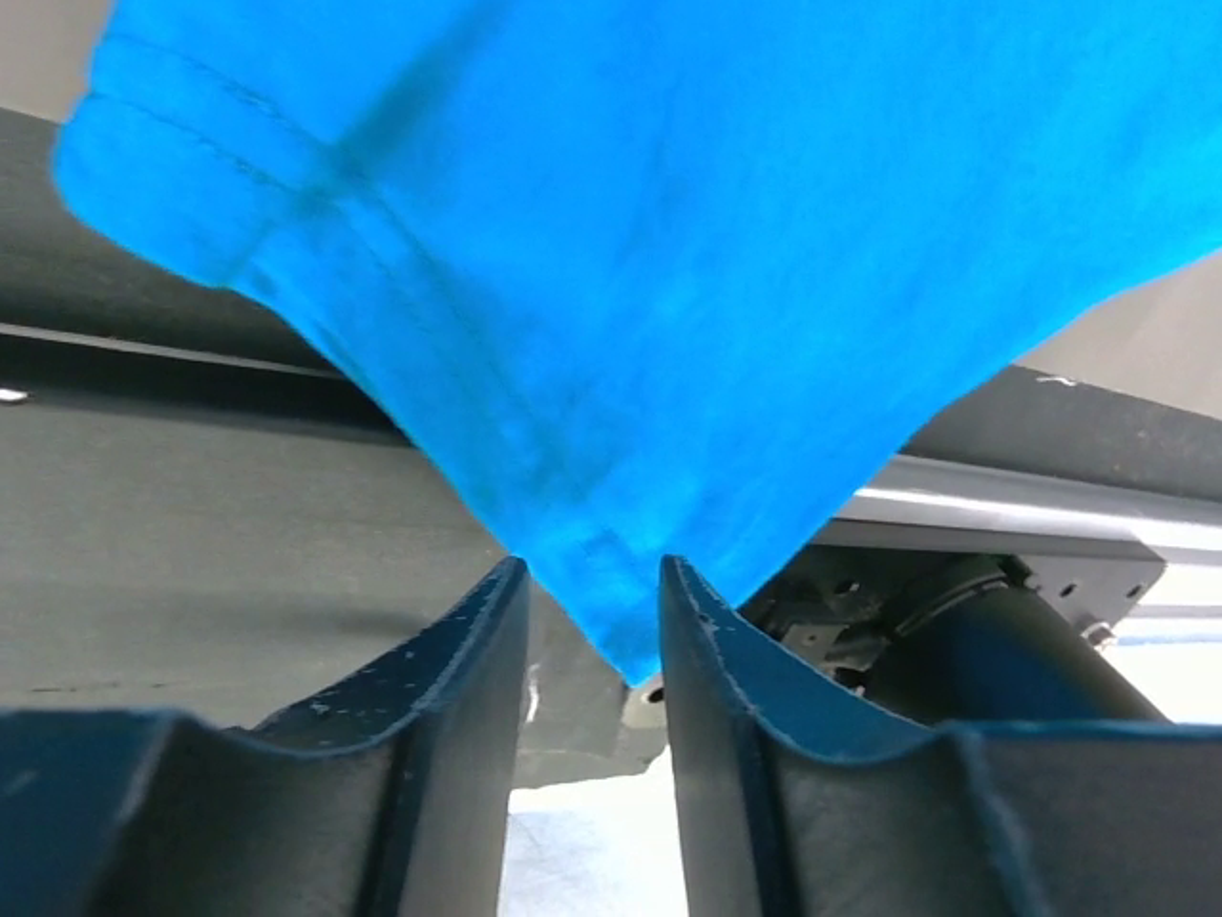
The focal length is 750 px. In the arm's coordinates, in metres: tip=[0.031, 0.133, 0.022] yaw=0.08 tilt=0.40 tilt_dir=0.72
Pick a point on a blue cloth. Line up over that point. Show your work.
Blue cloth: at (659, 258)
Where the gripper would land: (576, 531)
Error right in the picture: about 0.016 m
Error up in the picture: about 0.057 m
Picture right, in the arm's axes = (cos(yaw), sin(yaw)) = (cos(0.08), sin(0.08)) = (0.997, 0.080)
Picture up, in the arm's axes = (-sin(yaw), cos(yaw)) = (-0.080, 0.997)
Move = error right * picture right + error up * picture up = 0.016 * (0.997, 0.080) + 0.057 * (-0.080, 0.997) = (0.011, 0.058) m
New position = tip + move = (0.031, 0.133) + (0.011, 0.058) = (0.042, 0.191) m
Length of the move = sqrt(0.011^2 + 0.058^2) = 0.059 m
Lined up before moving (within 0.02 m)? 0.059 >= 0.02, so no
